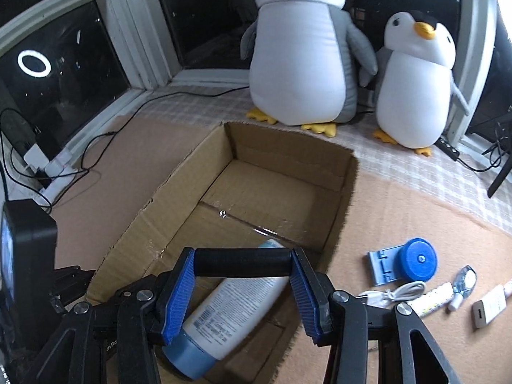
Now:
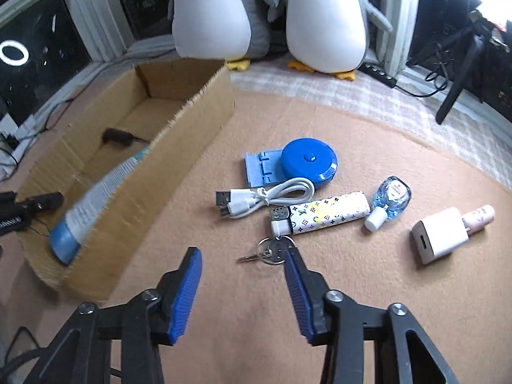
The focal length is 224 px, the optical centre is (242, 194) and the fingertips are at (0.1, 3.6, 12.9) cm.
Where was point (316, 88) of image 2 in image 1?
[403, 167]
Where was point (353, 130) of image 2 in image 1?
[438, 219]
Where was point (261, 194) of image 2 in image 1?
[390, 296]
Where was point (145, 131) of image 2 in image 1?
[244, 210]
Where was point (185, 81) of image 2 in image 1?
[292, 155]
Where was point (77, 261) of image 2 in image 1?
out of view
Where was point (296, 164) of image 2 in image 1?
[413, 266]
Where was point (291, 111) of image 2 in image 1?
[392, 199]
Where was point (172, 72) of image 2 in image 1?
[277, 142]
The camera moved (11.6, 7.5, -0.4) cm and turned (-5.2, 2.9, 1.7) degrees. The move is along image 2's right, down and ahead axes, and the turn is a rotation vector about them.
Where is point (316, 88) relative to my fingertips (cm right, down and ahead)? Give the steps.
Match in image 1: (403, 167)
Lens distortion: too large to triangulate
Depth by eye ≈ 26.8 cm
Right of the camera ≈ 10.1 cm
Down from the camera ≈ -14.5 cm
From the fingertips = (right, down, depth) - fingertips = (10.1, -14.5, 26.8) - (0.1, 3.6, 12.9) = (10.0, -18.1, 13.9) cm
Is that point where the fingertips would close? no
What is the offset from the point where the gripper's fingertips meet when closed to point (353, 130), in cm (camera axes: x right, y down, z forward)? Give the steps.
Match in image 1: (438, 219)
Lens distortion: too large to triangulate
Depth by eye ≈ 21.7 cm
Right of the camera ≈ 12.2 cm
Down from the camera ≈ -7.1 cm
From the fingertips = (right, down, depth) - fingertips = (12.2, -7.1, 21.7) - (0.1, 3.6, 12.9) = (12.1, -10.7, 8.8) cm
Is that point where the fingertips would close? no
